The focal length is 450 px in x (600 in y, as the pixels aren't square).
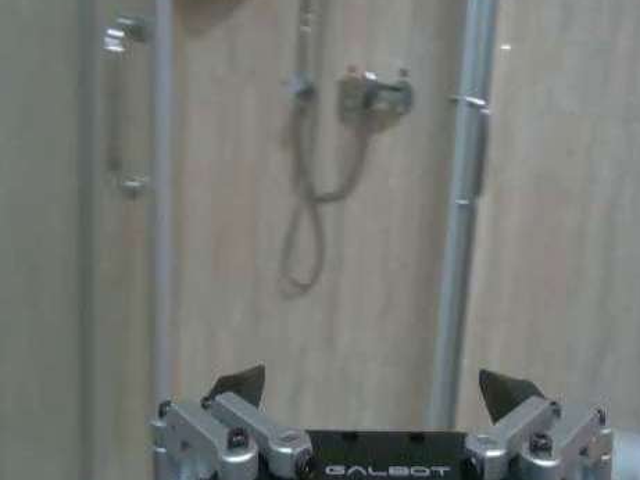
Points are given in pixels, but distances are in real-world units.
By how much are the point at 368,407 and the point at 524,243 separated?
1.861ft

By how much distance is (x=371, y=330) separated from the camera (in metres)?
1.32

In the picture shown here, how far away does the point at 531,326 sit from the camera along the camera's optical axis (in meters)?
1.21

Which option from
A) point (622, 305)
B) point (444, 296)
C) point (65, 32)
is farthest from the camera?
point (622, 305)

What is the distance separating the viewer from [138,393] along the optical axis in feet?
2.13

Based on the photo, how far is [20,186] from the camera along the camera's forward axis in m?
0.64

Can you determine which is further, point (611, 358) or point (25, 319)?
point (611, 358)

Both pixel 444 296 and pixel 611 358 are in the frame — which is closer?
pixel 444 296

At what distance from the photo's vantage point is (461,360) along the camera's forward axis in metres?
0.89

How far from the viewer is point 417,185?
4.102ft

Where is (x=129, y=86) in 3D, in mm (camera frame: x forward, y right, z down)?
(578, -235, -143)

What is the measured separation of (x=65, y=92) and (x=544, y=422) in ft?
2.12

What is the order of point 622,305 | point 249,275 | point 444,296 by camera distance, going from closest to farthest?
point 444,296 → point 622,305 → point 249,275

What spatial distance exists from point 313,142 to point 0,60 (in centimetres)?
80.8

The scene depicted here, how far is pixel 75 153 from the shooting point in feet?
2.01

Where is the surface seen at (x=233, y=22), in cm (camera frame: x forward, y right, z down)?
(134.2, -25.0, -47.9)

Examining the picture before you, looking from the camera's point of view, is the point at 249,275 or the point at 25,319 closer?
the point at 25,319

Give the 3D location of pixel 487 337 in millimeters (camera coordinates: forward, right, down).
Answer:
(1242, 472, 205)

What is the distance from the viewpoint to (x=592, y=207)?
44.95 inches

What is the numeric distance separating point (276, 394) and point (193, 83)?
0.75 metres

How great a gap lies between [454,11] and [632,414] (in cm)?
93.6

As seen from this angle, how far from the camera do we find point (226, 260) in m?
1.42

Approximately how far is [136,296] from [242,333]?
0.81 m
